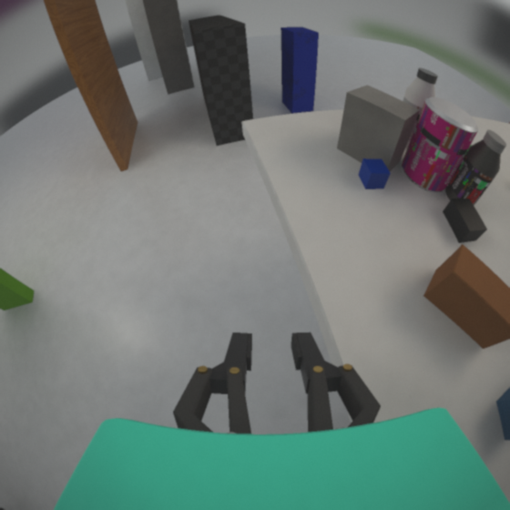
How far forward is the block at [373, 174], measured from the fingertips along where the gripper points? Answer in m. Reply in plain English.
The block at [373, 174]: 0.139 m.
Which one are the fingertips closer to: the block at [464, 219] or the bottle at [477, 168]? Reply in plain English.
My pick is the block.
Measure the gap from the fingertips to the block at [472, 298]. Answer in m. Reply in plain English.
I estimate 0.173 m.
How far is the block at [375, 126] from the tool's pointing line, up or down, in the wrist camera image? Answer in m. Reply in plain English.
You need 0.174 m up.
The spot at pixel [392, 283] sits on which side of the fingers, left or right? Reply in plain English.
Hmm, right.
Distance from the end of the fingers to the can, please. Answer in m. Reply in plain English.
About 0.275 m.
